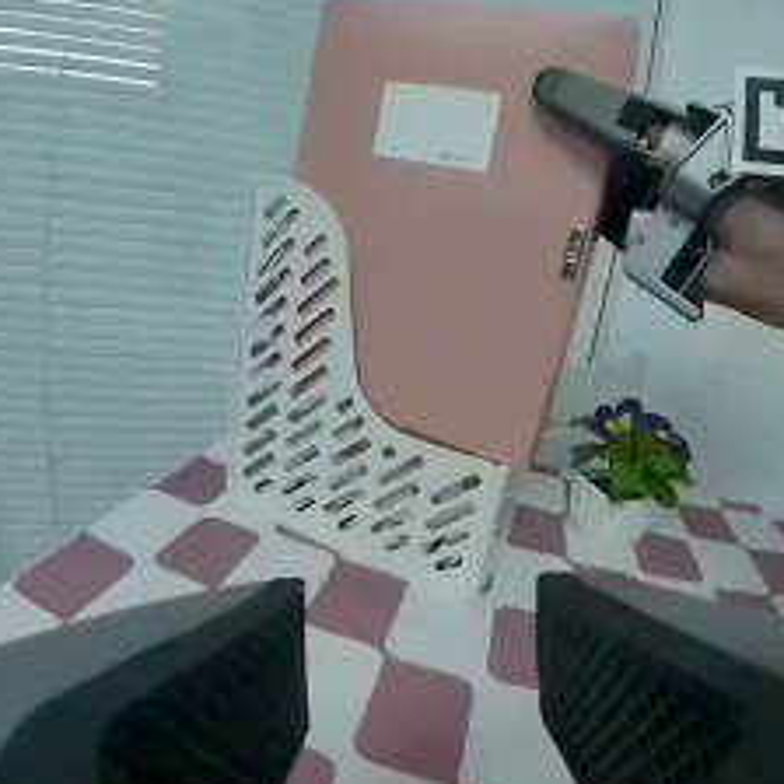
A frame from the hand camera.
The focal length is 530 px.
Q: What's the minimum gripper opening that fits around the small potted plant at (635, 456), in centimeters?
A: 10.7 cm
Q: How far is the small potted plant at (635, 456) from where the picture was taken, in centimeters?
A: 45.9 cm
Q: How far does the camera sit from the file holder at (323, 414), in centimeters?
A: 42.9 cm
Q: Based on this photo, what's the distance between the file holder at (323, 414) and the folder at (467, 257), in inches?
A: 7.0 in
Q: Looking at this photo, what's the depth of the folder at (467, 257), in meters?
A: 0.369 m
